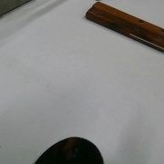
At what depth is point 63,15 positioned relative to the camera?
240 millimetres

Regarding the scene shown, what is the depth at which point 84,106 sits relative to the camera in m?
0.157

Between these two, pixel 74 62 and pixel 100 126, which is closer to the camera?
pixel 100 126

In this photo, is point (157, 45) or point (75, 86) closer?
point (75, 86)

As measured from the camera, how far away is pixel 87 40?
21.4 centimetres

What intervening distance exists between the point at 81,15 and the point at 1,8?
3.62 inches

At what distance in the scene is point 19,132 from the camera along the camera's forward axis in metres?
0.135

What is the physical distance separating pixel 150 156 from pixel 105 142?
33 mm

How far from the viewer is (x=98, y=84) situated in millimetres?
175

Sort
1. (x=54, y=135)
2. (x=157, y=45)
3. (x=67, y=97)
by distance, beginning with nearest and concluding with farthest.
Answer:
(x=54, y=135) → (x=67, y=97) → (x=157, y=45)

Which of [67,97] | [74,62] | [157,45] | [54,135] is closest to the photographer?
[54,135]

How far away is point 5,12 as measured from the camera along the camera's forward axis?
221mm

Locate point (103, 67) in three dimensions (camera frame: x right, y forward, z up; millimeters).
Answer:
(20, 190, 13)

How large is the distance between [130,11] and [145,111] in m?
0.160

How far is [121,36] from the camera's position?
0.227 metres

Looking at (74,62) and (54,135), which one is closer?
(54,135)

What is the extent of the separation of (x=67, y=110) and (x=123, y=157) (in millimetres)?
53

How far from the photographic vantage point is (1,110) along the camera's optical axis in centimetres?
14.5

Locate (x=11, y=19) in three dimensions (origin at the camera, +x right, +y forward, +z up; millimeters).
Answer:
(-79, 222, 69)

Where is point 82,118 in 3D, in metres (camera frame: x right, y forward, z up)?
(0.000, 0.150, -0.028)

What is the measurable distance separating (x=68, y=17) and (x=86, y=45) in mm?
54

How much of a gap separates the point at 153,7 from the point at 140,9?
2.2 centimetres

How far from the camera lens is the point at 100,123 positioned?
0.149m
